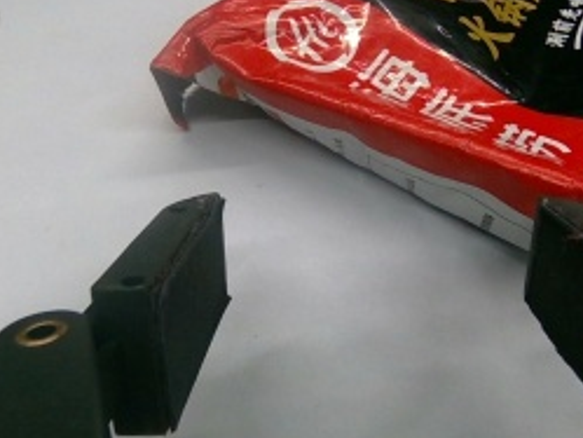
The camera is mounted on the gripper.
Query: Hey, which is nearer the camera, the surface at (x=111, y=308) or the surface at (x=350, y=50)?
Result: The surface at (x=111, y=308).
Query: Distance from the surface at (x=111, y=308) to the red soup-base packet located at (x=535, y=71) (inches)?
Result: 5.2 inches.
Query: Camera-to-surface at (x=483, y=221) range (inches)?
Result: 5.0 inches.
Query: distance from the surface at (x=350, y=50) to the surface at (x=483, y=221) (inches)?
Result: 2.4 inches.
Query: quick q: the surface at (x=476, y=125) farther from cam than the surface at (x=200, y=141)? Answer yes or no.
Result: No.
